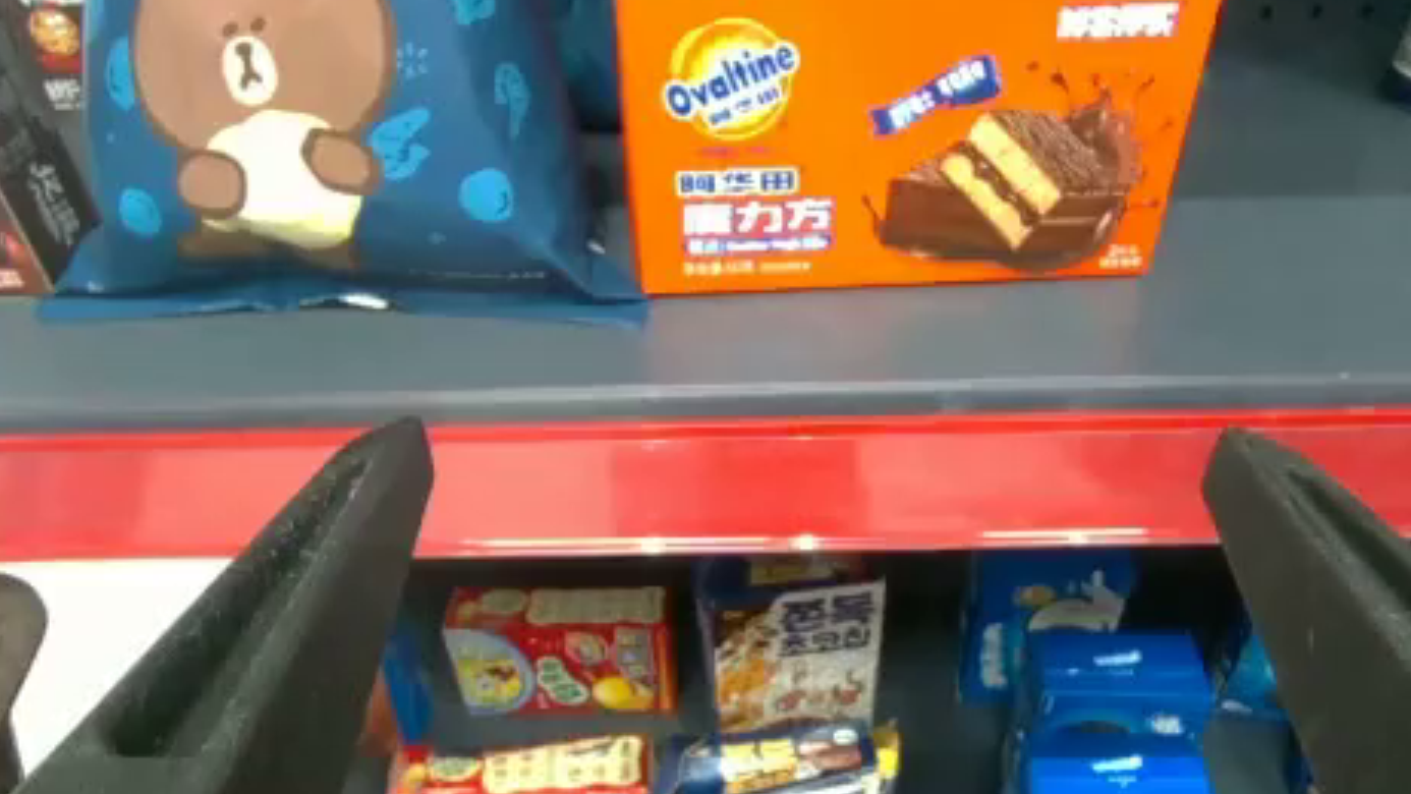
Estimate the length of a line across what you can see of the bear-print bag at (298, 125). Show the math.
True size ≈ 14.6 cm
Endpoints: (83, 125), (572, 125)
Size in the image = 572 − 83 = 489 px
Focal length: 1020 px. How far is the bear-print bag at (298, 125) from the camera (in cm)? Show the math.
Depth = focal length × true size / size in the image = 1020 × 14.6 / 489 = 30.5 cm
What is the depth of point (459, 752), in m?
0.60
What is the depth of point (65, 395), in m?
0.31
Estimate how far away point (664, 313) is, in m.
0.33
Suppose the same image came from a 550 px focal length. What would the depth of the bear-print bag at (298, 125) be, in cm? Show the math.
Depth = focal length × true size / size in the image = 550 × 14.6 / 489 = 16.4 cm
